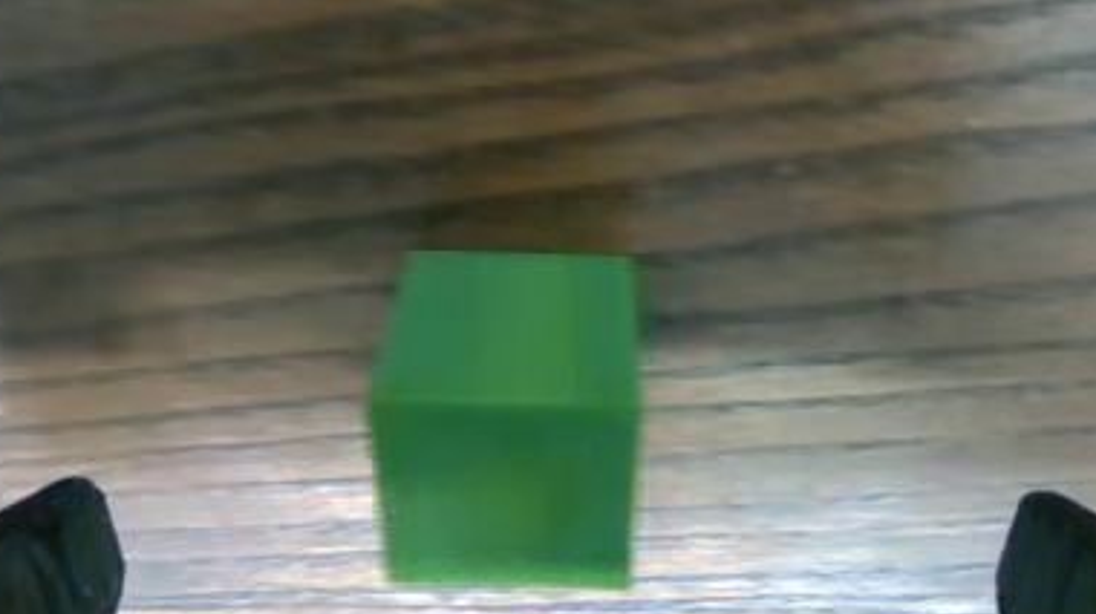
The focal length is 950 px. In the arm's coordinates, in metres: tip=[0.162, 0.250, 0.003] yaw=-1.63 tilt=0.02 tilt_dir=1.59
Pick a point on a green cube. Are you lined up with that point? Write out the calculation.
Green cube: pixel (509, 416)
Spot straight below the gripper: (555, 538)
Offset right in the image ≈ -0.004 m
Offset up in the image ≈ 0.019 m
Image right, in the arm's axes = (cos(yaw), sin(yaw)) = (cos(-1.63), sin(-1.63)) = (-0.059, -0.998)
Image up, in the arm's axes = (-sin(yaw), cos(yaw)) = (0.998, -0.059)
Move = offset right × image right + offset up × image up = -0.004 × (-0.059, -0.998) + 0.019 × (0.998, -0.059) = (0.019, 0.003) m
Target = tip + move = (0.162, 0.250) + (0.019, 0.003) = (0.181, 0.253) m
Distance to move = √(0.019² + 0.003²) = 0.019 m
Lined up (within 0.02 m)? 0.019 < 0.02, so yes
